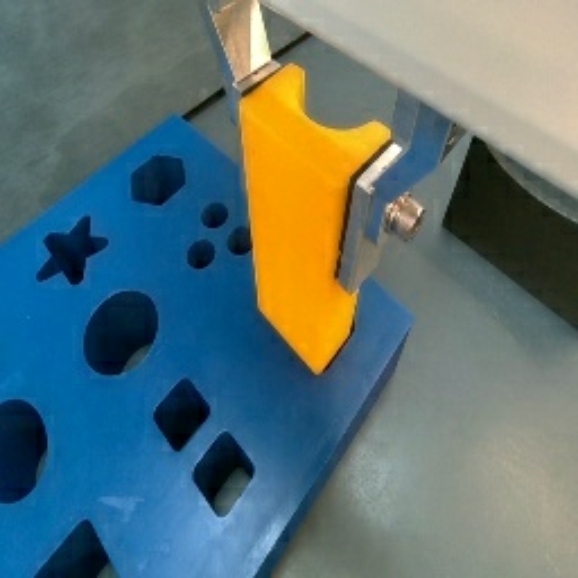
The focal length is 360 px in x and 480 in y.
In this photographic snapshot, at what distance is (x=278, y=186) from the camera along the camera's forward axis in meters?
0.128

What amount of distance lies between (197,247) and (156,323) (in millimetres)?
46

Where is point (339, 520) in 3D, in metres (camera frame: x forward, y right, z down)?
(0.203, 0.033, 0.099)

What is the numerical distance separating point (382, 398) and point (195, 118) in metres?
0.289

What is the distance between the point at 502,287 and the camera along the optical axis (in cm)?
27.0

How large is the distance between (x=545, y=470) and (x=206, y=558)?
0.658ft

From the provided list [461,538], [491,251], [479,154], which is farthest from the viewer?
[491,251]

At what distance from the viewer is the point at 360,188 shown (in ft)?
0.348

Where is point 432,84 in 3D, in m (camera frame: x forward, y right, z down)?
(0.068, 0.029, -0.030)

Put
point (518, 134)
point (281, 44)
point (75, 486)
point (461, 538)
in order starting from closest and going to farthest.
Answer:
point (518, 134) < point (75, 486) < point (461, 538) < point (281, 44)

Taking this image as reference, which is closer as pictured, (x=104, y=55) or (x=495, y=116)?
(x=495, y=116)

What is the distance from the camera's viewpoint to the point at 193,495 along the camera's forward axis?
16.5 cm

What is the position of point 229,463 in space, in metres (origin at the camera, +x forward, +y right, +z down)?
(0.205, -0.031, 0.075)

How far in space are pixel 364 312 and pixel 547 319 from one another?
6.14 inches

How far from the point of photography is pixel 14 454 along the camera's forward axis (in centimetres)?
20.4

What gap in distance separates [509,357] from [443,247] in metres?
0.081

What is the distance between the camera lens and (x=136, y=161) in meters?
0.273

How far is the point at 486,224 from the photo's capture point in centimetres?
26.9

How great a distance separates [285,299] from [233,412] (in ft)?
0.181

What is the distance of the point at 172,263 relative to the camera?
22.7cm

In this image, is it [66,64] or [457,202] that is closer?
[457,202]

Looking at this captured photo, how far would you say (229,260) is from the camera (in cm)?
22.6

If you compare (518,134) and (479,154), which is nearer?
(518,134)
